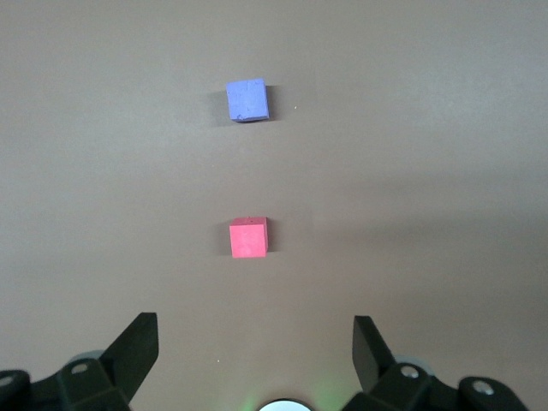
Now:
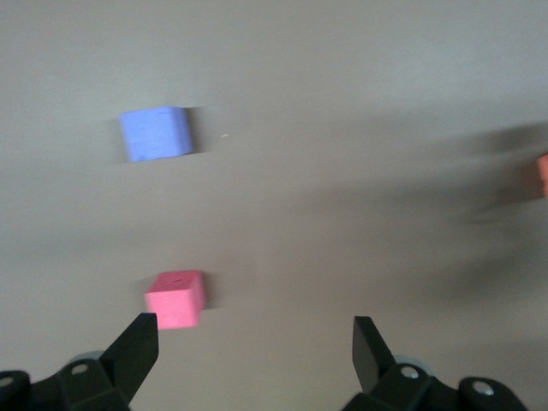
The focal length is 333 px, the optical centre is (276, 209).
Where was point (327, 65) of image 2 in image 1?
[377, 56]
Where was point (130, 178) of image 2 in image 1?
[220, 139]
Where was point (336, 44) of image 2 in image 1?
[384, 41]
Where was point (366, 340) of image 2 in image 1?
on the gripper
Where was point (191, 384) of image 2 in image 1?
[250, 320]
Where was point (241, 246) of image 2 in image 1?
[302, 197]
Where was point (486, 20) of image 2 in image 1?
[500, 25]
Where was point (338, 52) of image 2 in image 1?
[386, 47]
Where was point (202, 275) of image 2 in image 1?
[269, 221]
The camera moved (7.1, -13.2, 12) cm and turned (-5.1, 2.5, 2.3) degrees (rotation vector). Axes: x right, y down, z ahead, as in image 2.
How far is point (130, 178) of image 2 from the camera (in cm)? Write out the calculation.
Same point in image 1: (220, 139)
Lens distortion: small
Without the rotation = (220, 139) rotated by (5.1, -2.5, -2.3) degrees = (200, 109)
Parallax in x = 200 − 130 = 70 px
Pixels from centre = 200 − 276 = -76 px
Depth = (focal length × move right − pixels from centre × move ahead) / parallax = (333 × 7.1 − (-76) × 12) / 70 = (2364.3 − (-912)) / 70 = 3276.3 / 70 = 46.8 cm
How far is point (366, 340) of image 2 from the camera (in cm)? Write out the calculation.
Same point in image 1: it moves with the camera, so can't triangulate
Estimated depth ≈ 12.8 cm
